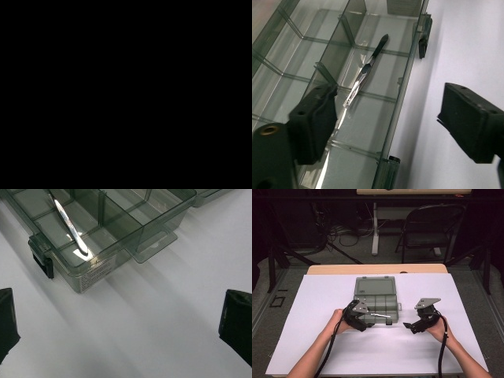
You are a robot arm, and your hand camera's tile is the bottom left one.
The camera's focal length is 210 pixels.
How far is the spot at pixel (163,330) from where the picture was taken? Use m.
0.166 m.
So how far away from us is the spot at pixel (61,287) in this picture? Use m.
0.171 m.
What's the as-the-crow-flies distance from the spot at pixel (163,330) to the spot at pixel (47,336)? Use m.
0.087 m.
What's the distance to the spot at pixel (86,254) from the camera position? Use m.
0.188 m.
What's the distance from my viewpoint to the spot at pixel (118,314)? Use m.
0.167 m.
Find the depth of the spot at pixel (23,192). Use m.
0.219 m.
